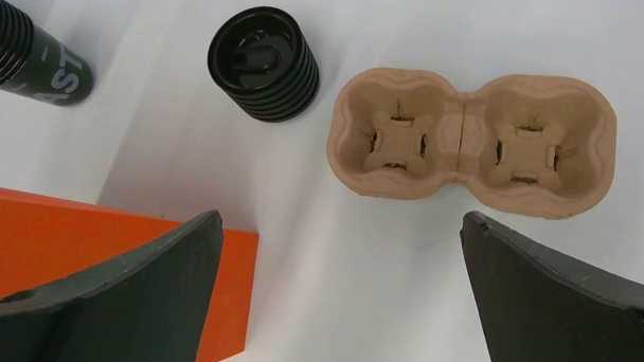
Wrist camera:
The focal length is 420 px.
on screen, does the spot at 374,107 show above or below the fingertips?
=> above
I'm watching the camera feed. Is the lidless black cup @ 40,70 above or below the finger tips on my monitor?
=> above
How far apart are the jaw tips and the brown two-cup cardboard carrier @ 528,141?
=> about 25.1 cm
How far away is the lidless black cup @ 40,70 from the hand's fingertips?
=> about 43.9 cm
